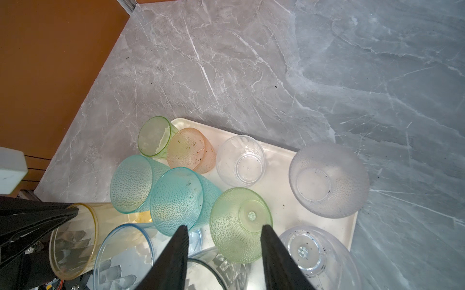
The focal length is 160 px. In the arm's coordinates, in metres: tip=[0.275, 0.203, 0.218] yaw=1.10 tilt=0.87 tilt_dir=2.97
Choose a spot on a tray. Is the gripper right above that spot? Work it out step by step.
Tray: pixel (289, 213)
Spot straight below the gripper: (255, 217)
Gap right in the image ≈ 0.039 m
Gap up in the image ≈ 0.000 m
Image right, in the arm's axes = (cos(yaw), sin(yaw)) = (cos(1.10), sin(1.10)) = (0.454, 0.891)
Image up, in the arm's axes = (-sin(yaw), cos(yaw)) = (-0.891, 0.454)
Move = gap right × image right + gap up × image up = 0.039 × (0.454, 0.891) + 0.000 × (-0.891, 0.454) = (0.018, 0.035) m
New position = tip + move = (0.275, 0.203) + (0.018, 0.035) = (0.293, 0.238) m
Length of the move = √(0.018² + 0.035²) = 0.039 m
Lined up (within 0.02 m)? 0.039 ≥ 0.02, so no
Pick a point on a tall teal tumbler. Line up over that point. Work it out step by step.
Tall teal tumbler: pixel (184, 194)
Spot straight below the gripper: (255, 217)
Gap right in the image ≈ -0.086 m
Gap up in the image ≈ 0.025 m
Image right, in the arm's axes = (cos(yaw), sin(yaw)) = (cos(1.10), sin(1.10)) = (0.454, 0.891)
Image up, in the arm's axes = (-sin(yaw), cos(yaw)) = (-0.891, 0.454)
Move = gap right × image right + gap up × image up = -0.086 × (0.454, 0.891) + 0.025 × (-0.891, 0.454) = (-0.061, -0.065) m
New position = tip + move = (0.275, 0.203) + (-0.061, -0.065) = (0.214, 0.138) m
Length of the move = √((-0.061)² + (-0.065)²) = 0.089 m
Lined up before moving (within 0.02 m)? 0.089 ≥ 0.02, so no
